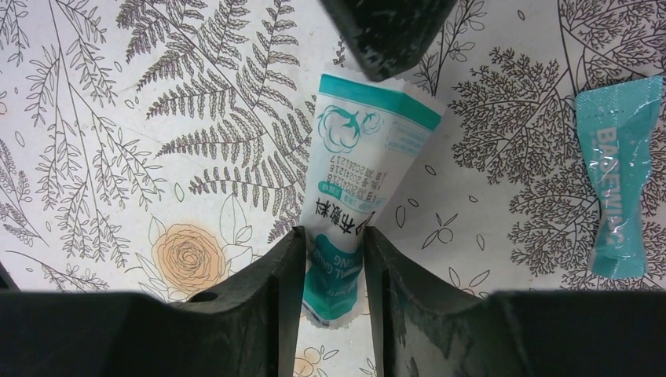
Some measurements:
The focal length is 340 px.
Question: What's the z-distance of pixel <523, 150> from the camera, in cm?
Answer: ~13.4 cm.

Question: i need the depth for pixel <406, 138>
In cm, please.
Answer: ~12.3 cm.

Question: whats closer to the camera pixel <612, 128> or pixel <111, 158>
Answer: Pixel <612, 128>.

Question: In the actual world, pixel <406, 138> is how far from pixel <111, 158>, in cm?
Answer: ~14.3 cm.

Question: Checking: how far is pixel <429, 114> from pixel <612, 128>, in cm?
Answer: ~6.5 cm.

